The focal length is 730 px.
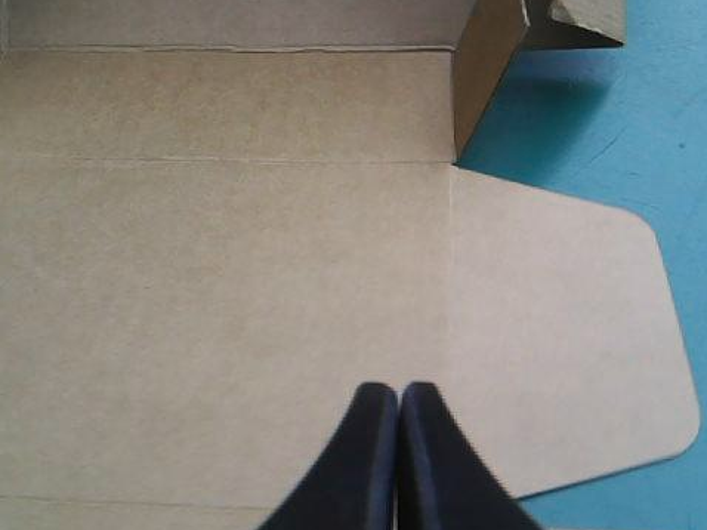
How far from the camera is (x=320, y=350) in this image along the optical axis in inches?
12.10

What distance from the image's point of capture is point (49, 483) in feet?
0.90

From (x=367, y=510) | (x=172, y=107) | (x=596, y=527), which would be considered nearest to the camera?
(x=367, y=510)

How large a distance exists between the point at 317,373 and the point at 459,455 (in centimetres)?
20.9

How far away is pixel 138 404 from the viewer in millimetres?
293

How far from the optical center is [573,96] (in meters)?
0.42

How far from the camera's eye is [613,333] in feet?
1.04

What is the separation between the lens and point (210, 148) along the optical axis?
384 millimetres

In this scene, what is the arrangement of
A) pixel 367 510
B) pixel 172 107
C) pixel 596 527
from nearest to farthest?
1. pixel 367 510
2. pixel 596 527
3. pixel 172 107

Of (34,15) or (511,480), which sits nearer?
(511,480)

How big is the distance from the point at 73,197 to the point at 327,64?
159 mm

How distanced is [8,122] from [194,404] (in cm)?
20.8

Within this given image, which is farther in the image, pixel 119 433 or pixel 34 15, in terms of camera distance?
pixel 34 15

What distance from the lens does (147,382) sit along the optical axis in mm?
298

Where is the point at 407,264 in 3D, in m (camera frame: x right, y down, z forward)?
(0.025, 0.000, 0.337)

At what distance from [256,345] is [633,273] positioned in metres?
0.18

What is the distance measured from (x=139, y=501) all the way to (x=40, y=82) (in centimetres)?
25.9

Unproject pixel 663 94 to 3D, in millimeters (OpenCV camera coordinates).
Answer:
(182, -101, 421)

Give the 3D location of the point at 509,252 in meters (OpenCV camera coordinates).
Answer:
(0.075, -0.006, 0.346)

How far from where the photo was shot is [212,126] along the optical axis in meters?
0.39

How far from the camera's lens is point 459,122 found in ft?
1.28

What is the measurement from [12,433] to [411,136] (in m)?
0.23

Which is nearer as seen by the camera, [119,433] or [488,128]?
[119,433]
